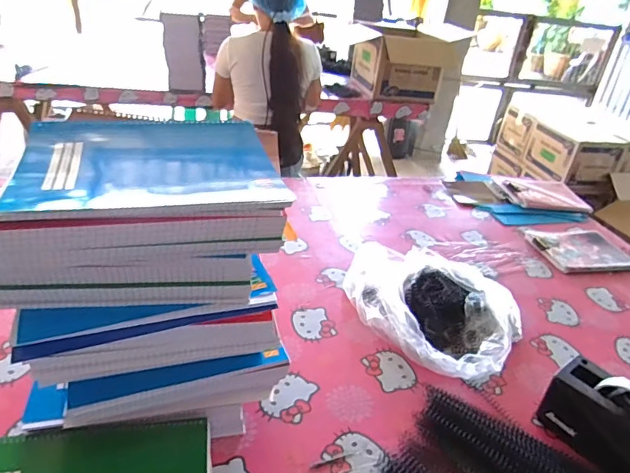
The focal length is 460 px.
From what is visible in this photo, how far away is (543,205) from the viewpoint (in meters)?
1.280

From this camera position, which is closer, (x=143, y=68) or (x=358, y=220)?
(x=358, y=220)

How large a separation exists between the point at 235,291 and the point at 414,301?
43.1 centimetres

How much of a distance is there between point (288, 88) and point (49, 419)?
1367mm

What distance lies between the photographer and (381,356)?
755mm

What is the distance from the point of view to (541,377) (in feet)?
2.486

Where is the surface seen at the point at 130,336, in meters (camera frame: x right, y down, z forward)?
(-0.190, 0.103, 0.475)

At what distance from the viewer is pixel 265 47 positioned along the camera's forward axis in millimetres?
1570

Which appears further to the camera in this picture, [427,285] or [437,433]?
[427,285]

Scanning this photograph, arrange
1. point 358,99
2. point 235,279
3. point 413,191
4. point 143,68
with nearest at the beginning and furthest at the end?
point 235,279, point 413,191, point 358,99, point 143,68

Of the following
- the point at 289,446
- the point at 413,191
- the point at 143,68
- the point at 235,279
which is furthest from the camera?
the point at 143,68

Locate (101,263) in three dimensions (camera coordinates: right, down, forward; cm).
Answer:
(-20.2, 2.5, 43.2)

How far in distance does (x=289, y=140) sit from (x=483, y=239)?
90.4cm

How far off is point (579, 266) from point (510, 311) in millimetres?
347

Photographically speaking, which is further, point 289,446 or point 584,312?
point 584,312

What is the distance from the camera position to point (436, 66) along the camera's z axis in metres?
2.107

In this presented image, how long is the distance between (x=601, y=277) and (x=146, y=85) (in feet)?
6.670

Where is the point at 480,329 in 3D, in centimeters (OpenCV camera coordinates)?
(28.6, 16.0, 79.4)

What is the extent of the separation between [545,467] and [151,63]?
8.405 ft

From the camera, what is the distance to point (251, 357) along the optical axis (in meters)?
0.579

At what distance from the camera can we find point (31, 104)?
82.79 inches

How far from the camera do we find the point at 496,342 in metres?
0.749

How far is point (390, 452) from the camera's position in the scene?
60.7cm
